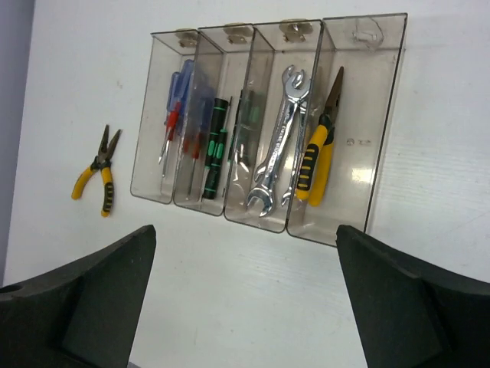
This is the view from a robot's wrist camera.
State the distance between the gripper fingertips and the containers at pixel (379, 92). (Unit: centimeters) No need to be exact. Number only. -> 28
